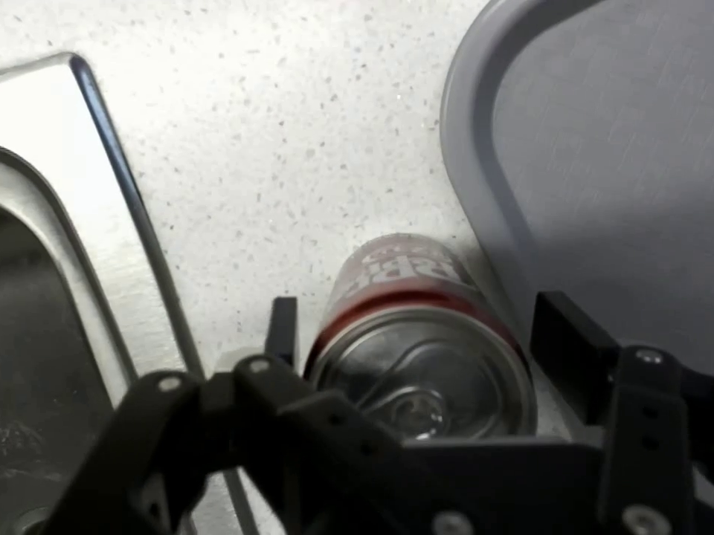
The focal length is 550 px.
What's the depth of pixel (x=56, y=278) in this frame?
25.0 centimeters
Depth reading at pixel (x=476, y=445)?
9.8 centimeters
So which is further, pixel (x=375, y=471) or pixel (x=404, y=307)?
pixel (x=404, y=307)
